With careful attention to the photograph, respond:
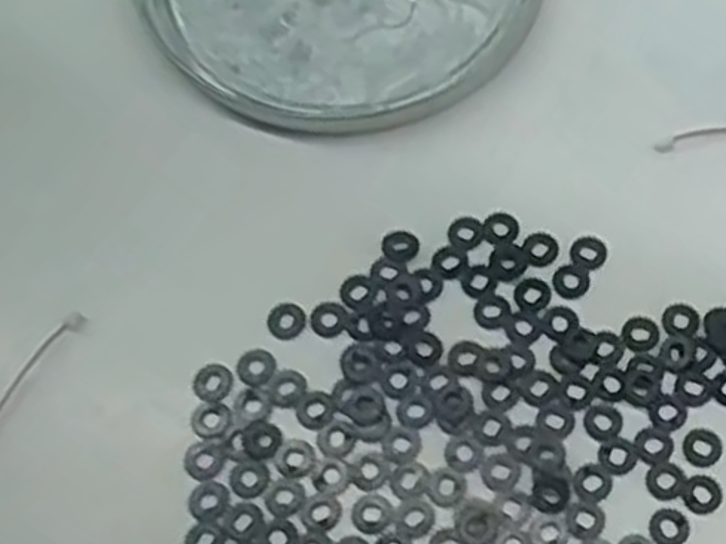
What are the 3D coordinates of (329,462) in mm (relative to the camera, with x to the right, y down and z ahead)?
(-8, 51, 277)

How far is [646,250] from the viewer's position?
287 mm

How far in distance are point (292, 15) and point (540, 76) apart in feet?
0.272

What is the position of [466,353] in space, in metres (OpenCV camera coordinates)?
(0.030, 0.023, 0.283)

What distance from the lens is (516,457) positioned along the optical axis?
26.9cm

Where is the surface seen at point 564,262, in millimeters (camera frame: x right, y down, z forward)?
(59, -3, 290)

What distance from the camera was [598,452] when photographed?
0.266m

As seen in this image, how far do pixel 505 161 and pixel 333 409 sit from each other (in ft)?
0.294

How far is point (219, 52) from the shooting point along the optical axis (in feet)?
1.116

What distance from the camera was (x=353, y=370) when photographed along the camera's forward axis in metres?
0.285

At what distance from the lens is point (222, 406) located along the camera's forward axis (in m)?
0.287

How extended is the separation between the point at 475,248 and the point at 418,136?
0.137 ft

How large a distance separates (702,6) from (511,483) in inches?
6.45

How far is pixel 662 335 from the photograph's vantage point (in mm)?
276

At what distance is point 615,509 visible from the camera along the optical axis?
10.18 inches

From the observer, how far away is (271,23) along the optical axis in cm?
34.1

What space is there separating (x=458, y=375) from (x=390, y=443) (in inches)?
1.03
